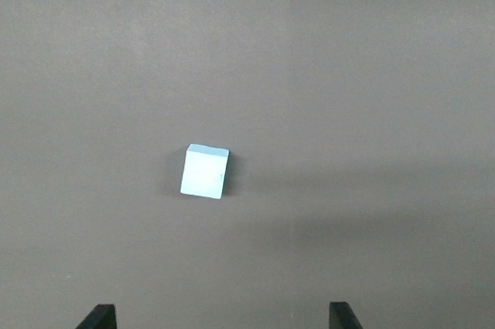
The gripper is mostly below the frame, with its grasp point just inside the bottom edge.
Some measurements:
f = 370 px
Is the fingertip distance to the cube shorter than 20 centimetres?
nope
